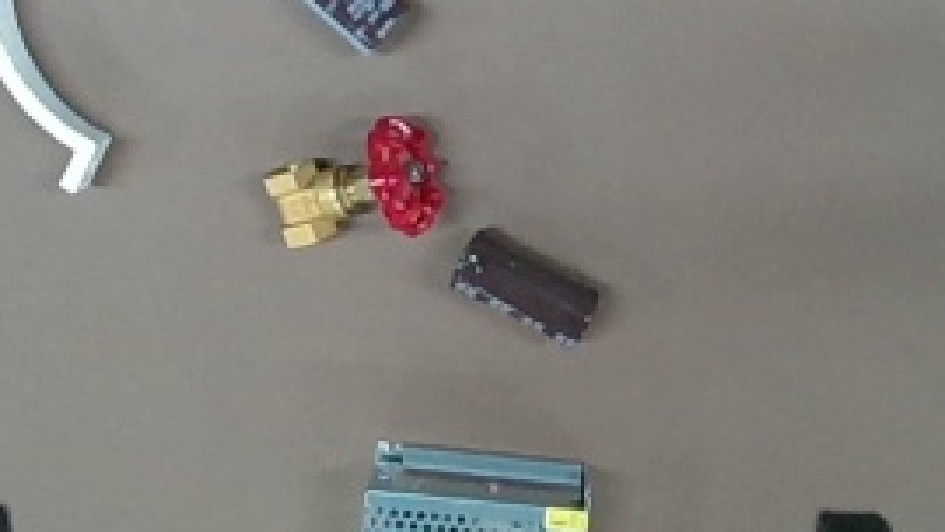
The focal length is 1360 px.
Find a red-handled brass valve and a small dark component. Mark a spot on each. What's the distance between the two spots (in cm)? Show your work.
Red-handled brass valve: pixel (397, 180), depth ≈ 56.6 cm
Small dark component: pixel (498, 271), depth ≈ 59.4 cm
Offset in the image plane ≈ 6.0 cm
Depth offset = 59.4 - 56.6 = 2.8 cm
Distance = √(offset in the image plane² + depth offset²) = √(6.0² + 2.8²) = 6.6 cm
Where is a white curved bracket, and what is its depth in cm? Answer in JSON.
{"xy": [85, 145], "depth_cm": 59.1}
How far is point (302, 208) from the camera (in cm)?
59.1
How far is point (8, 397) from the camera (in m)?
0.633
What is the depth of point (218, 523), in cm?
63.7
